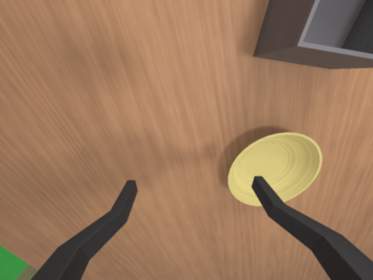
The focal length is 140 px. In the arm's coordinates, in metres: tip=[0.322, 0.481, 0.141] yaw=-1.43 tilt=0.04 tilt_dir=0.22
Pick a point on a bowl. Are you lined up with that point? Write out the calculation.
Bowl: at (276, 165)
Going straight down, the gripper lands at: (190, 141)
Gap right in the image ≈ 0.145 m
Gap up in the image ≈ -0.047 m
Image right, in the arm's axes = (cos(yaw), sin(yaw)) = (cos(-1.43), sin(-1.43)) = (0.140, -0.990)
Image up, in the arm's axes = (-sin(yaw), cos(yaw)) = (0.990, 0.140)
Move = gap right × image right + gap up × image up = 0.145 × (0.140, -0.990) + (-0.047) × (0.990, 0.140) = (-0.026, -0.150) m
Goal = tip + move = (0.322, 0.481) + (-0.026, -0.150) = (0.296, 0.331) m
Length of the move = √((-0.026)² + (-0.150)²) = 0.152 m
Lined up (within 0.02 m)? 0.152 ≥ 0.02, so no
